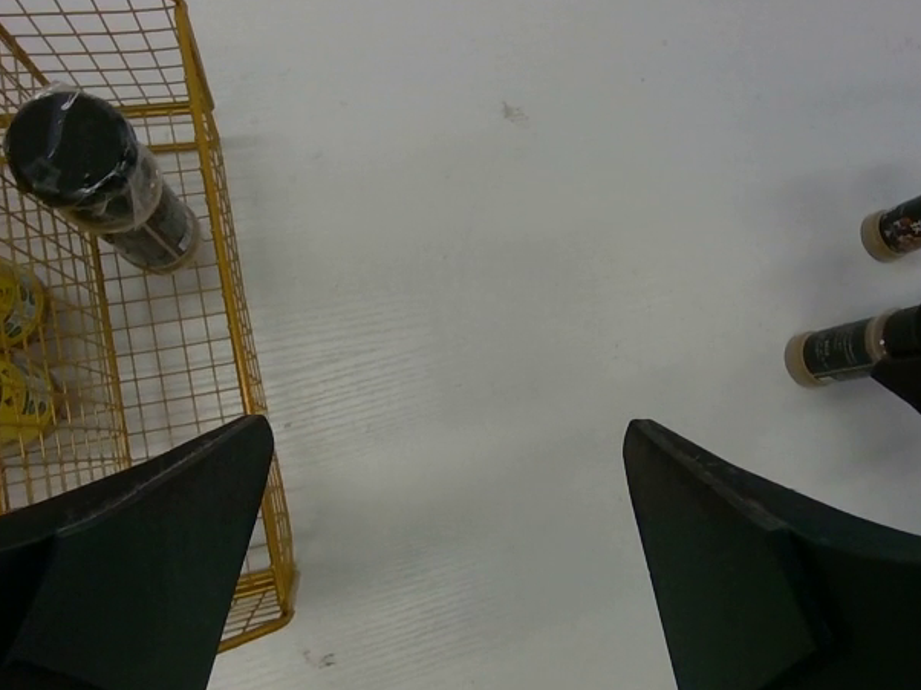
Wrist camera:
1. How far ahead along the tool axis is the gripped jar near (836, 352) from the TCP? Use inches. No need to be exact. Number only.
7
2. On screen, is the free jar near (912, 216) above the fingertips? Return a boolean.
True
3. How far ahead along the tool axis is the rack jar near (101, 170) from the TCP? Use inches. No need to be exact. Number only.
4
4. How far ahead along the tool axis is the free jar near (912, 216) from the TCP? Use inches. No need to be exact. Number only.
10
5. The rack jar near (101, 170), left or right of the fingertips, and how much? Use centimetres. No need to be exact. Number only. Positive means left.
+12
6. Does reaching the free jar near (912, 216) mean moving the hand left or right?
right
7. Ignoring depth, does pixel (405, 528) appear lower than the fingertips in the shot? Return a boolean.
True
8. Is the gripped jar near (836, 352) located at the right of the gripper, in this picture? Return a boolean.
True
